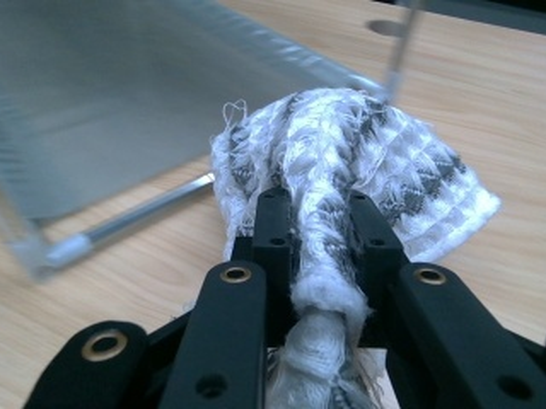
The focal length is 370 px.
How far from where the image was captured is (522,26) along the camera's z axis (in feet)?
4.497

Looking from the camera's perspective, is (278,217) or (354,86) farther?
(354,86)

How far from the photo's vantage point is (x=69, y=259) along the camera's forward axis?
176 millimetres

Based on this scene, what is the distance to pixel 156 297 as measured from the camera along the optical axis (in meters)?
0.166

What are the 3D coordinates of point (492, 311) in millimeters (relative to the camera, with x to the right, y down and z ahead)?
(102, 50, 170)

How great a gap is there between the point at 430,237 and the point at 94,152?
203mm

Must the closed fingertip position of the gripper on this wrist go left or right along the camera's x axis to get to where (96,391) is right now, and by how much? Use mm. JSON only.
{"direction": "left", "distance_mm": 34}

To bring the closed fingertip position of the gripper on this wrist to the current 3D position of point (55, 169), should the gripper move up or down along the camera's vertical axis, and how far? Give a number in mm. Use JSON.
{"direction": "up", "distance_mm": 27}

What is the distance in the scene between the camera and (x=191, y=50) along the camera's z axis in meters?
0.345

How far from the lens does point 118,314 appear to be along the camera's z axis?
0.523 feet

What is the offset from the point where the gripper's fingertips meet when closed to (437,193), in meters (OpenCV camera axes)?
(0.048, -0.010, 0.019)

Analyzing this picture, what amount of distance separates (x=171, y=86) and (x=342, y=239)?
253 millimetres

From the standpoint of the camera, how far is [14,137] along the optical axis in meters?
0.240

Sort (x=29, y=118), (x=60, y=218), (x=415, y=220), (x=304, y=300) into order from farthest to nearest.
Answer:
(x=29, y=118) > (x=60, y=218) > (x=415, y=220) > (x=304, y=300)

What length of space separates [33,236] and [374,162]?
0.169 metres

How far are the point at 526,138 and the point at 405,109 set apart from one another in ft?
0.298

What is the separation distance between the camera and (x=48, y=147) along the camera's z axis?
235mm

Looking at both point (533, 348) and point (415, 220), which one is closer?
point (533, 348)

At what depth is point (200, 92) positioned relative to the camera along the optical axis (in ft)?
0.959

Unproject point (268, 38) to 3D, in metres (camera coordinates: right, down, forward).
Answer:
(-0.004, -0.168, 0.374)

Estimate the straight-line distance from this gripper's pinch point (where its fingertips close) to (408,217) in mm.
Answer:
39

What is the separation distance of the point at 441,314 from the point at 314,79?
0.940 feet

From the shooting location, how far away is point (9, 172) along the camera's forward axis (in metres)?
0.217

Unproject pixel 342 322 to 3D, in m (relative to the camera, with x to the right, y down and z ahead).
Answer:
(0.014, 0.025, 0.076)

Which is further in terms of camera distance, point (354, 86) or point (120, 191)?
point (354, 86)

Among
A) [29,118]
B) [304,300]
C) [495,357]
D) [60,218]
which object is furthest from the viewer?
[29,118]

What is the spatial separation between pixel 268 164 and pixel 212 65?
242mm
